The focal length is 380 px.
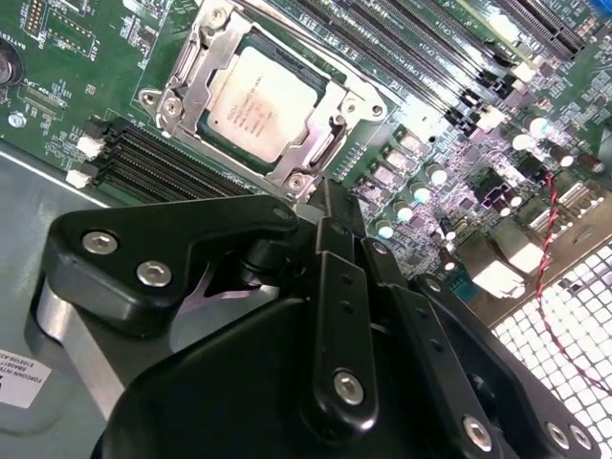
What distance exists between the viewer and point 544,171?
0.585 ft

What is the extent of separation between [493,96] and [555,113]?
4.2cm

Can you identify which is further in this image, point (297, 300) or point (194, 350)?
point (297, 300)

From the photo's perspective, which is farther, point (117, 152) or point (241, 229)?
point (117, 152)

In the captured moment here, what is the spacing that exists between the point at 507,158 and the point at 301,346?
0.547 ft

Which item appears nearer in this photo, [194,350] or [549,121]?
[194,350]

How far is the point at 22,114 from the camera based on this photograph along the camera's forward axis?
186 mm

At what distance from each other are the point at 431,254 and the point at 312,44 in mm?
135

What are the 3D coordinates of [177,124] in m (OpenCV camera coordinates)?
(-0.061, -0.049, 0.181)

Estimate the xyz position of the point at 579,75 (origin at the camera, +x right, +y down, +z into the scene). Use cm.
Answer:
(12.5, -6.9, 16.9)

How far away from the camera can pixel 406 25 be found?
0.521 feet

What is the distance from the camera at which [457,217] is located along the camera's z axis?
211mm

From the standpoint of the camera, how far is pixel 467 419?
0.220 feet

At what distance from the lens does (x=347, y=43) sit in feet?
0.535

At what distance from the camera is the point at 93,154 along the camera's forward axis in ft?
0.582

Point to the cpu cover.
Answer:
[192,72]

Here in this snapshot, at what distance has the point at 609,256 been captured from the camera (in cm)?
17.0
